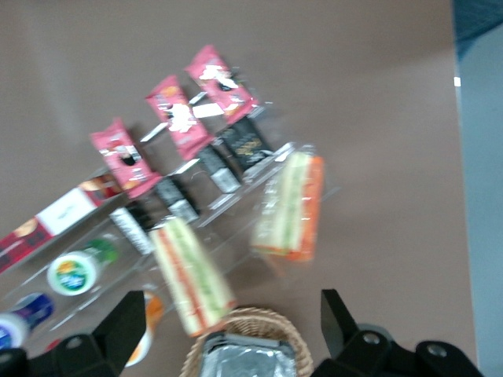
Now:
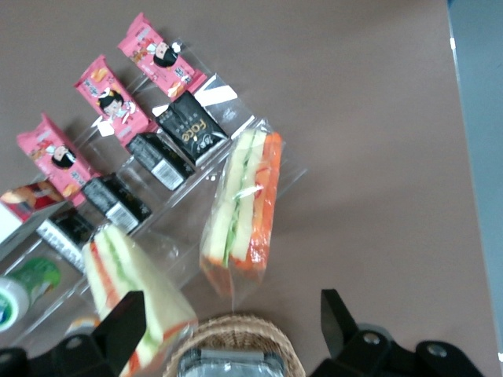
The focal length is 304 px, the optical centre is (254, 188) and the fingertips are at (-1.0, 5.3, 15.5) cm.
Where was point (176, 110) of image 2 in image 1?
[236, 129]
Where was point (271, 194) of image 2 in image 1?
[316, 204]
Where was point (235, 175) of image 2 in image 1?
[287, 187]
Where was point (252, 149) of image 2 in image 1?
[300, 168]
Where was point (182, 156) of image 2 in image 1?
[236, 166]
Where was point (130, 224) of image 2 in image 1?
[190, 217]
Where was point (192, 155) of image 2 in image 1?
[243, 166]
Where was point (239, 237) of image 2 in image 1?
[294, 234]
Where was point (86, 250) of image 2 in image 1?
[154, 234]
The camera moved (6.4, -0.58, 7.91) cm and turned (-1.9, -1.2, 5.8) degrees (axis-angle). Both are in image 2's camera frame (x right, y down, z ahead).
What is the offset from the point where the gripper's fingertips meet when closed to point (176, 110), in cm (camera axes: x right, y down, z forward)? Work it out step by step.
Match in image 1: (236, 129)
Lens distortion: small
With the camera's turn undone = (236, 129) rotated by (1.9, 1.2, -5.8) degrees = (236, 120)
Disparity in x = 236 - 176 = 60 px
Pixels from centre = 236 - 254 = -18 px
Depth = (focal length · move right - pixels from centre · move ahead) / disparity = (304 · 6.4 - (-18) · 7.91) / 60 = (1945.6 - (-142.38)) / 60 = 2087.98 / 60 = 34.8 cm
Right of the camera ≈ -9.0 cm
Down from the camera ≈ -9.1 cm
From the fingertips = (right, down, depth) - fingertips = (-9.0, -9.1, 34.8) - (-1.0, 5.3, 15.5) = (-8.0, -14.4, 19.3) cm
If I closed now, would that point be between the fingertips? no
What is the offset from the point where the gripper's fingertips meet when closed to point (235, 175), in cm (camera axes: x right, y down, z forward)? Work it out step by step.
Match in image 1: (287, 187)
Lens distortion: small
With the camera's turn undone = (287, 187) rotated by (1.9, 1.2, -5.8) degrees = (293, 173)
Disparity in x = 293 - 235 = 58 px
Pixels from centre = 293 - 254 = 39 px
Depth = (focal length · move right - pixels from centre · move ahead) / disparity = (304 · 6.4 - 39 · 7.91) / 58 = (1945.6 - 308.49) / 58 = 1637.11 / 58 = 28.2 cm
Right of the camera = (x - centre x) · depth / focal length = (235 - 254) · 28.2 / 304 = -1.8 cm
Down from the camera = (y - centre y) · depth / focal length = (175 - 188) · 28.2 / 304 = -1.2 cm
From the fingertips = (right, down, depth) - fingertips = (-1.8, -1.2, 28.2) - (-1.0, 5.3, 15.5) = (-0.8, -6.5, 12.7) cm
If I closed now, would that point be between the fingertips? no
